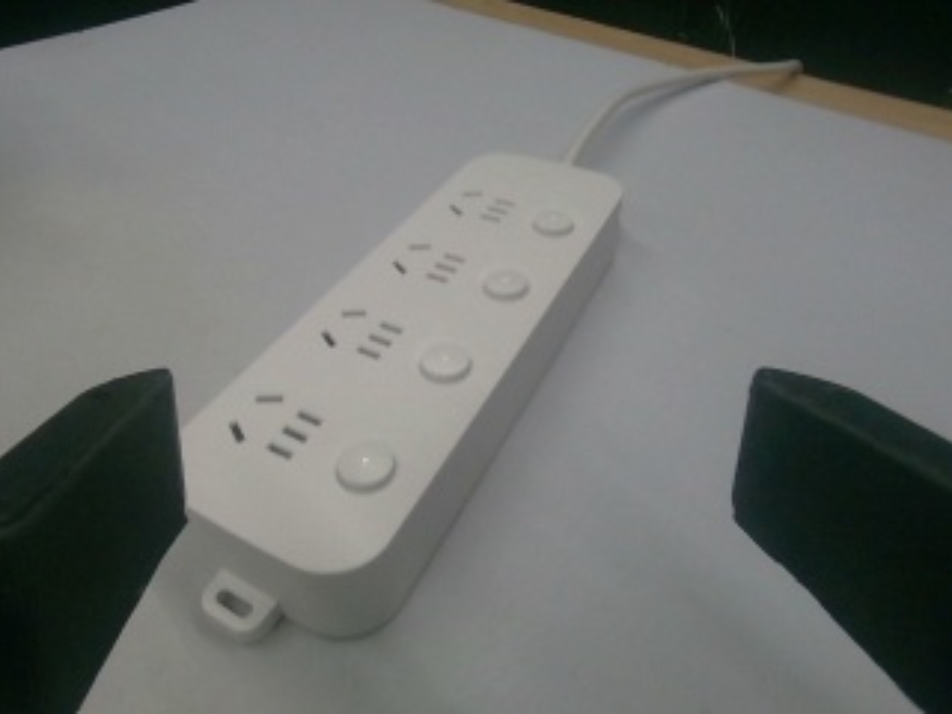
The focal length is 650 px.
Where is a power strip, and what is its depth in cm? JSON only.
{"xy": [343, 444], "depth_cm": 16.6}
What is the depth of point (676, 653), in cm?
15.4
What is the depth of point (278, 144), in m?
0.367
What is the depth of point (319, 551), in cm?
14.3
